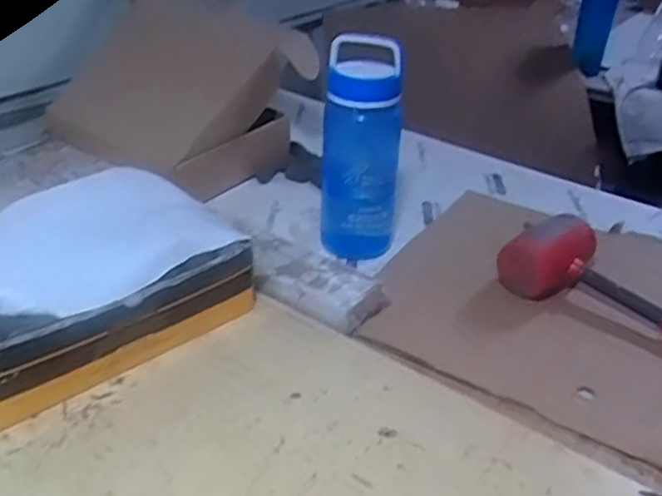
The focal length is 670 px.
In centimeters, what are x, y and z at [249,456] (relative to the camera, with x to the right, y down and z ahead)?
(-7.6, 19.4, 62.2)

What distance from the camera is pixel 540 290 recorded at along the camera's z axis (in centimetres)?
91.1

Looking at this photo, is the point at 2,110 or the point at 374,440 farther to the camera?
the point at 2,110

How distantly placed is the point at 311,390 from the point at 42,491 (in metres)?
0.264

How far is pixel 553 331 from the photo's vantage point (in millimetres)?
906

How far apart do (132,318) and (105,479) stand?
15.5 cm

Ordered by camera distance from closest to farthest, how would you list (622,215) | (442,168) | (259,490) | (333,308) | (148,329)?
(259,490), (148,329), (333,308), (622,215), (442,168)

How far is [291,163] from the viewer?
1.175 metres

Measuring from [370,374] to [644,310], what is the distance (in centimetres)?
34.9

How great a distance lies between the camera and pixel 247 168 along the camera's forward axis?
1.136m

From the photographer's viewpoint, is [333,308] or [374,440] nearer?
[374,440]

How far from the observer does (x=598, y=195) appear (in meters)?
1.112

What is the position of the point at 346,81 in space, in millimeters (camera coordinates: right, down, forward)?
(20, -212, 848)

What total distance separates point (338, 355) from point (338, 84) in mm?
350

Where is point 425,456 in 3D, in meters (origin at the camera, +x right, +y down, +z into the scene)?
(0.088, 0.194, 0.621)

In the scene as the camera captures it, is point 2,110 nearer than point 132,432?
No

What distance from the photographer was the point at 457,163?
126.0 centimetres

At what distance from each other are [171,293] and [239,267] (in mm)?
96

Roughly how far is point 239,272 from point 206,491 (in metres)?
0.259

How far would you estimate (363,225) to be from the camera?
93.0cm

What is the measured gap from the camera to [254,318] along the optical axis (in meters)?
0.811

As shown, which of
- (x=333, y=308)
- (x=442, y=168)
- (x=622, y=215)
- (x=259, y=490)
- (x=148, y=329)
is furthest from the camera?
(x=442, y=168)

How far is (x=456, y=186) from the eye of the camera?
4.089 feet
